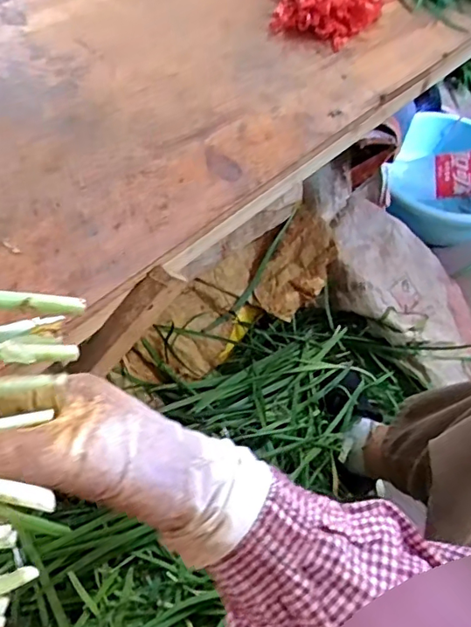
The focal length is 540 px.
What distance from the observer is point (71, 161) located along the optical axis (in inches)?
18.38

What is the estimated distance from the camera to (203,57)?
1.852 ft

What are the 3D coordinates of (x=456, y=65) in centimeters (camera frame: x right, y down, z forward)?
(24.8, -27.9, 59.6)

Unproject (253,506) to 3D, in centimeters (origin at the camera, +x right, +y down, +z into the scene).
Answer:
(0.8, 8.4, 23.6)

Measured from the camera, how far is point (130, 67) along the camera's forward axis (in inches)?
21.61

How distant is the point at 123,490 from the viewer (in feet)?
0.710

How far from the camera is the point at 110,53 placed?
0.563 metres

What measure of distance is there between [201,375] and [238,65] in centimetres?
40.8

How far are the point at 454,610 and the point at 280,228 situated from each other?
65.4 centimetres

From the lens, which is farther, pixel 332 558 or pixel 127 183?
pixel 127 183

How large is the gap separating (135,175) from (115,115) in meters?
0.083

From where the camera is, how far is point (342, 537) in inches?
9.84

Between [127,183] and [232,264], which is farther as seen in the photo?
[232,264]

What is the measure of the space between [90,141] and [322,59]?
0.267 metres

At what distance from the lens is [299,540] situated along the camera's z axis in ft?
0.790

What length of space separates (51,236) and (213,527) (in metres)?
0.282

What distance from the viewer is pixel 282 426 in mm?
719

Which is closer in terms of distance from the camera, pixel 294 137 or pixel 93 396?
pixel 93 396

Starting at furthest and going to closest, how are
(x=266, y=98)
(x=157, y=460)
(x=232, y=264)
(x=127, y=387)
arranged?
1. (x=232, y=264)
2. (x=127, y=387)
3. (x=266, y=98)
4. (x=157, y=460)

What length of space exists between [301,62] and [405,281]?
44.0 cm

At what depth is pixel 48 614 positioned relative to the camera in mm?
549

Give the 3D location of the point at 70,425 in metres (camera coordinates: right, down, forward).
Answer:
(-0.066, 0.045, 0.216)

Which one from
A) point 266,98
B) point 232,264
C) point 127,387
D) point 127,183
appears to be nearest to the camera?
point 127,183
